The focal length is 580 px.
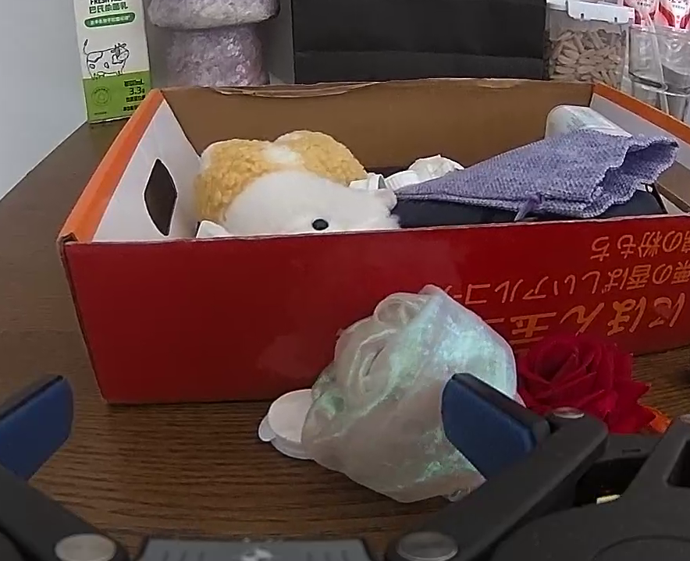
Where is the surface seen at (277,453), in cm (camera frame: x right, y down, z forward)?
(-2.2, 6.0, 19.4)

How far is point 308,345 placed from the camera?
0.200 m

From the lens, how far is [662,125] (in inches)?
13.08

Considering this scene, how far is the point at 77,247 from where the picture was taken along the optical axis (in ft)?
0.552

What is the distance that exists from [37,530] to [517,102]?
410 mm

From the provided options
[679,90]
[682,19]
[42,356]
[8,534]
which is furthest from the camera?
[682,19]

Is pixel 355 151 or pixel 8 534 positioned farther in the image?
pixel 355 151

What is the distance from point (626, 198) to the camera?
0.758 ft

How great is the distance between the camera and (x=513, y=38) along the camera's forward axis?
53.1cm

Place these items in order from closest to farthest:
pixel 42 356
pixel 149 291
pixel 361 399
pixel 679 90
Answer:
1. pixel 361 399
2. pixel 149 291
3. pixel 42 356
4. pixel 679 90

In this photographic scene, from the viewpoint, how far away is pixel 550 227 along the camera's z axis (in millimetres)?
188

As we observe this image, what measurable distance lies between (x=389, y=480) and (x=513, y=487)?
90mm

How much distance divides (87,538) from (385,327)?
109 millimetres

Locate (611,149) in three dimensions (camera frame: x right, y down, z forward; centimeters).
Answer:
(12.1, -5.5, 23.7)

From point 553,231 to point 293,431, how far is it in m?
0.110

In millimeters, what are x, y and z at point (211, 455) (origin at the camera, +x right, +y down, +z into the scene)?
(-45, 61, 192)

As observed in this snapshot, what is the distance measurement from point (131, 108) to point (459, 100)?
0.350 metres

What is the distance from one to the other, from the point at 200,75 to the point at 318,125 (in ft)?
0.704

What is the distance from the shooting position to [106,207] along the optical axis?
206 mm

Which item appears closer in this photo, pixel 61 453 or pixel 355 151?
pixel 61 453

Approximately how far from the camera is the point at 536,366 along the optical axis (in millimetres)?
187

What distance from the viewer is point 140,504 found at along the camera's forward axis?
0.171 meters
